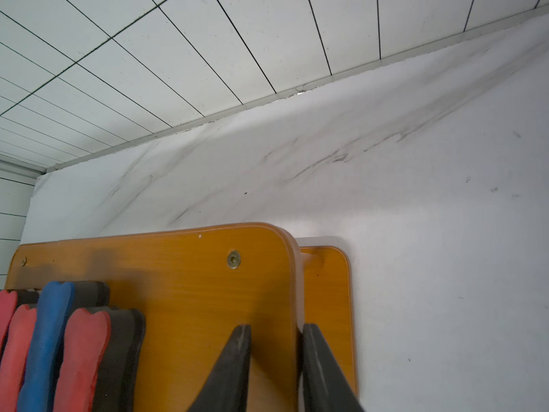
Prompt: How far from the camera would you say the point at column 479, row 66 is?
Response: 21.1 centimeters

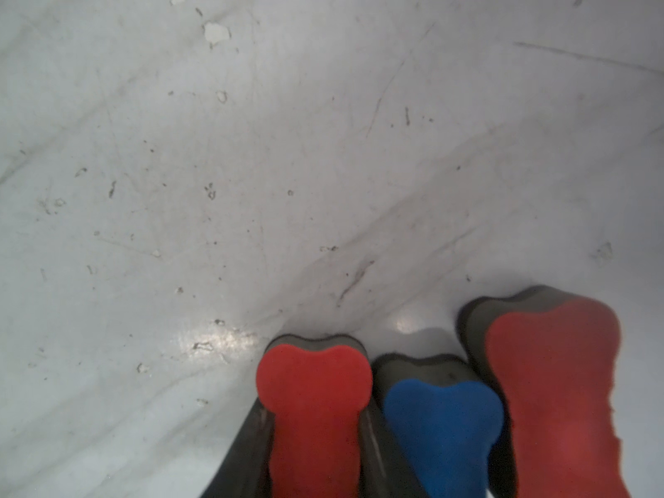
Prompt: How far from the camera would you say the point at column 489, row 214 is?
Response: 9.8 centimeters

